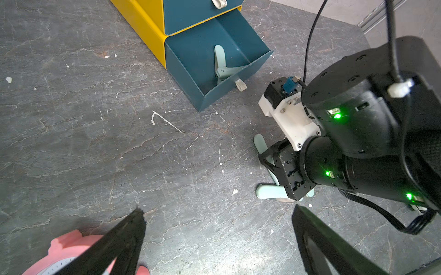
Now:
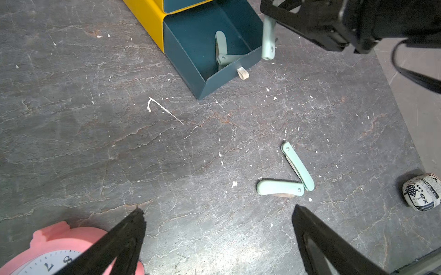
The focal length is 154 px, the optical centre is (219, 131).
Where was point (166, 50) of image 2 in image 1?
[168, 66]
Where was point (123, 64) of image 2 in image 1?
[129, 81]
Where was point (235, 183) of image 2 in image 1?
[235, 190]
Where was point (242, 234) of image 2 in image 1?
[243, 240]
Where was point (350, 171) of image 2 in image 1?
hidden
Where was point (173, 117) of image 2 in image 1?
[176, 129]
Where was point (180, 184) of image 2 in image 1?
[183, 193]
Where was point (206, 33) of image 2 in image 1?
[205, 49]
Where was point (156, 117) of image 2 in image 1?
[159, 129]
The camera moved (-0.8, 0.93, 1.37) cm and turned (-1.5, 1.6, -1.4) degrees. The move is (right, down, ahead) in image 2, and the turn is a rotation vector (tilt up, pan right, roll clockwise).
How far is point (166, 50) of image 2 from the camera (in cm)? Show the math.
Same point in image 1: (168, 66)
Lens distortion: small, but non-square pixels can throw off triangulation
Depth by eye ≈ 26.3 cm
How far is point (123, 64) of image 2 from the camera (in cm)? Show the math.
Same point in image 1: (129, 81)
Lens distortion: small
With the camera's turn undone = (129, 81) rotated by (1.5, -1.6, 1.4) degrees = (124, 73)
Shift in y = 73 - 64 = 9 px, too small to triangulate
Depth by eye ≈ 25.4 cm
